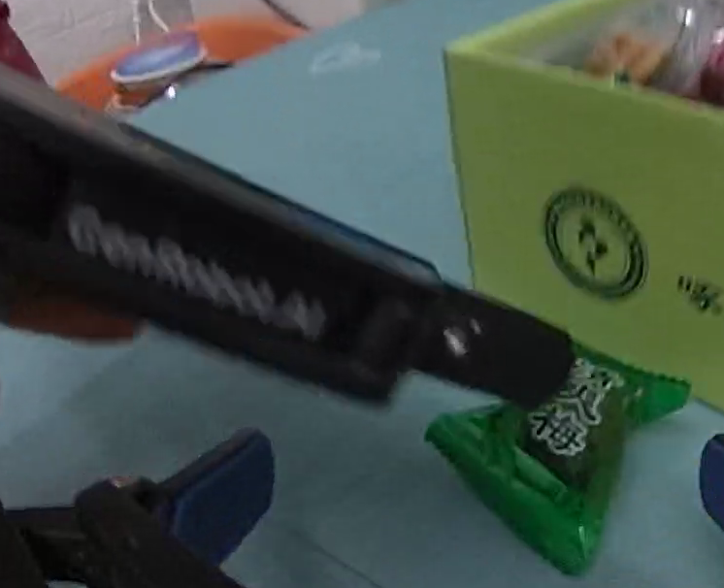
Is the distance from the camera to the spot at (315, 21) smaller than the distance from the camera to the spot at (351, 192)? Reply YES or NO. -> NO
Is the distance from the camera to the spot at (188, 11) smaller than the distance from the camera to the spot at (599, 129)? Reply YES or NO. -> NO
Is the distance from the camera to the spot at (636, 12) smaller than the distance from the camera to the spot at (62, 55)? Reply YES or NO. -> YES
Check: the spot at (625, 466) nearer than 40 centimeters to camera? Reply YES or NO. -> YES
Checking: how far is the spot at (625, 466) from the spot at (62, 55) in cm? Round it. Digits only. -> 101
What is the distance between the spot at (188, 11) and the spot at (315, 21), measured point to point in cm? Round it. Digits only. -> 34
